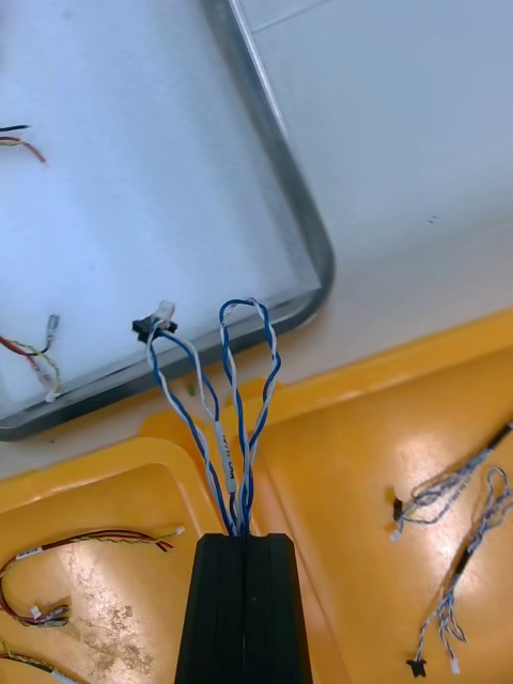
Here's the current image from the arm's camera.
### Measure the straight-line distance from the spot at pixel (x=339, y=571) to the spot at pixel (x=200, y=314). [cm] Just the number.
21.3

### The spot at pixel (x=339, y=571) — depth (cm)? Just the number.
30.7

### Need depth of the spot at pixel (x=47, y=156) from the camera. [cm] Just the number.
25.9

